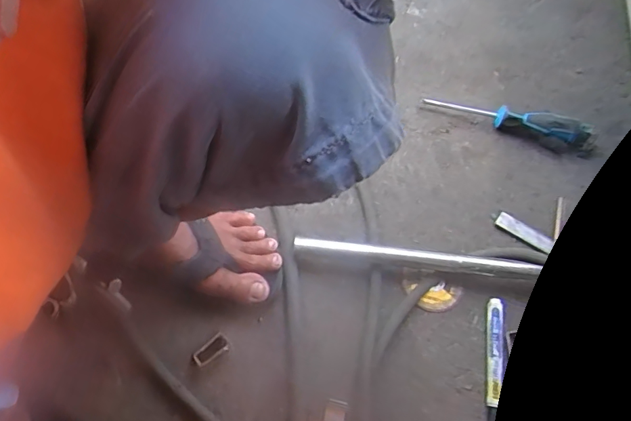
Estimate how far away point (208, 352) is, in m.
0.493
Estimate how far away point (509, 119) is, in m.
0.592
